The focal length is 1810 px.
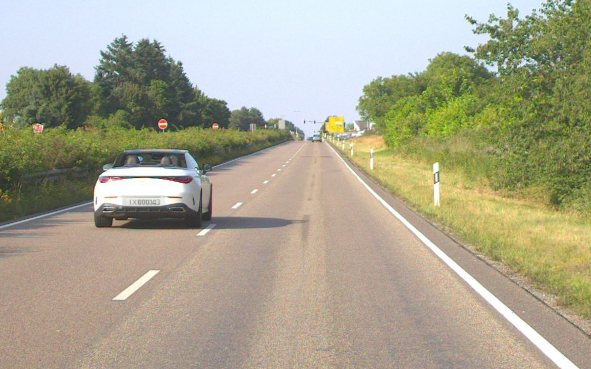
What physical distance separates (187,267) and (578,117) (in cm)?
2642

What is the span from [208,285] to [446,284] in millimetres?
2524

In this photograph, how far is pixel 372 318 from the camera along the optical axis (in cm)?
1569

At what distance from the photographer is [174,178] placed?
98.2ft

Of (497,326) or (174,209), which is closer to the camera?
(497,326)

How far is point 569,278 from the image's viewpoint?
2033cm

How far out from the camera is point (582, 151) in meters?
47.1

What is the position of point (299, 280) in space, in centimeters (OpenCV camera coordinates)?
(4, 105, 1977)

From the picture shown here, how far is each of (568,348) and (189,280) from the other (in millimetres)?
7141

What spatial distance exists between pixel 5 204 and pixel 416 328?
19929mm

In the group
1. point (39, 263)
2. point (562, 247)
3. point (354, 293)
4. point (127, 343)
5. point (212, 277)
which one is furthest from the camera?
point (562, 247)

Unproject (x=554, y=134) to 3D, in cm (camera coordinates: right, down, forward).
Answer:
(713, -135, 4958)

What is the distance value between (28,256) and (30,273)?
10.7 ft

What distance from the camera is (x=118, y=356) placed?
1292 cm

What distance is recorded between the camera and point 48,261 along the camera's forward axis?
2255 cm

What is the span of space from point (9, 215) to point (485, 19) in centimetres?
1900

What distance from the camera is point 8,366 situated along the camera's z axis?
1236 cm

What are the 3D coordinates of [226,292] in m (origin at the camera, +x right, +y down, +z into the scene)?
(-0.70, 1.09, 18.46)

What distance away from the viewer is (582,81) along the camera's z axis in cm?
4490

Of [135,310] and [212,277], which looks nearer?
[135,310]

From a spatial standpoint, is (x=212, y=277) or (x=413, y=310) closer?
(x=413, y=310)

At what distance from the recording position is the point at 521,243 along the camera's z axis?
86.1 feet

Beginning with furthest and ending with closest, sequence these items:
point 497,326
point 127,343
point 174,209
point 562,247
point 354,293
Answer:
1. point 174,209
2. point 562,247
3. point 354,293
4. point 497,326
5. point 127,343
